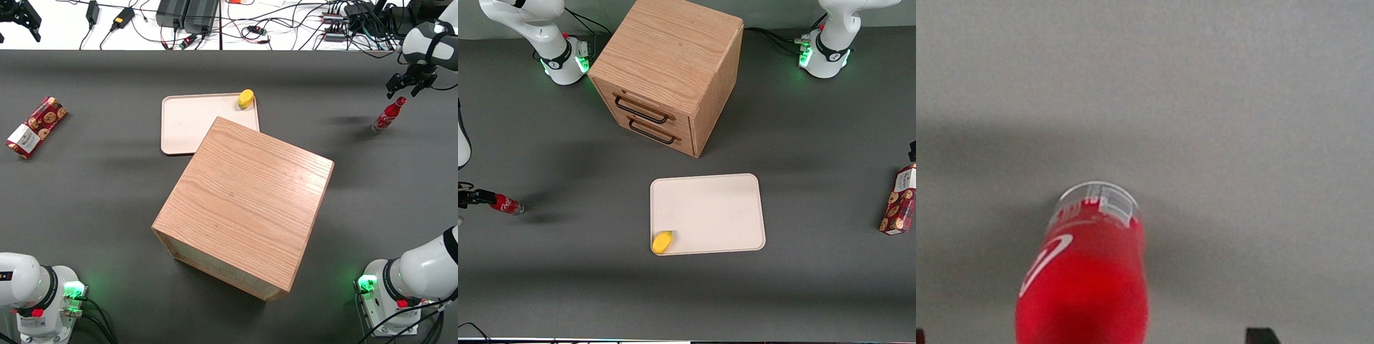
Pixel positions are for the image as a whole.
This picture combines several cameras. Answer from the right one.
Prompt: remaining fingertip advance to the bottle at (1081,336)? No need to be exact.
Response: That'd be 1 centimetre.

